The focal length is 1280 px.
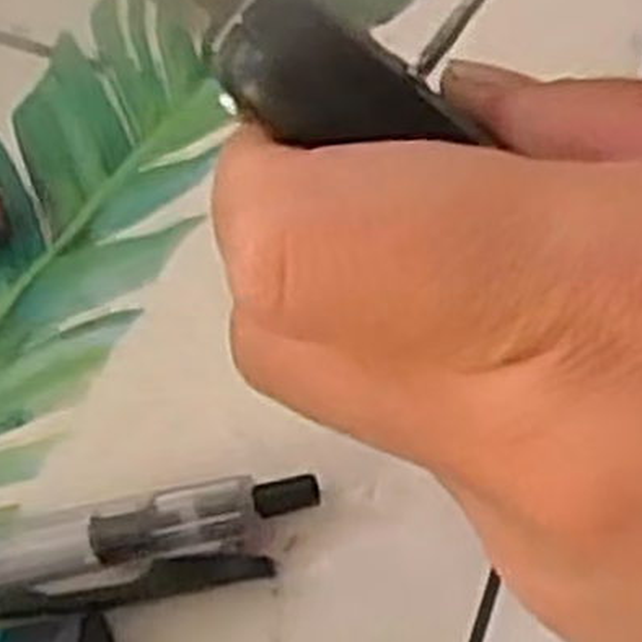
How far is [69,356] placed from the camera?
200mm

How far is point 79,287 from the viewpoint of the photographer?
0.203 m

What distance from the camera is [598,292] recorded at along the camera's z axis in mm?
121

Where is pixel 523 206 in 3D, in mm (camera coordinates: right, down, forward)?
(20, -11, 125)

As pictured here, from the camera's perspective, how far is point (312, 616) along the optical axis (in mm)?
186

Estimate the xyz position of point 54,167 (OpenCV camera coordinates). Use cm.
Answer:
(-4.2, -2.4, 21.0)

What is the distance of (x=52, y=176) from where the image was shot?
0.688ft

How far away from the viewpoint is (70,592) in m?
0.185

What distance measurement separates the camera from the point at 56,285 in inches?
8.03

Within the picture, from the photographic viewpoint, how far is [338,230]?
127 mm

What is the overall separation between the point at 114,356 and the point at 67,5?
0.061 meters

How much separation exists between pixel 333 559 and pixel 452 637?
21mm

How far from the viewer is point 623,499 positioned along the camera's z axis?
5.01 inches

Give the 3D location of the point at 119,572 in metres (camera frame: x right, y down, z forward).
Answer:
(-0.029, 0.036, 0.184)

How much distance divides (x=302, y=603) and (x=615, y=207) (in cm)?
8.8
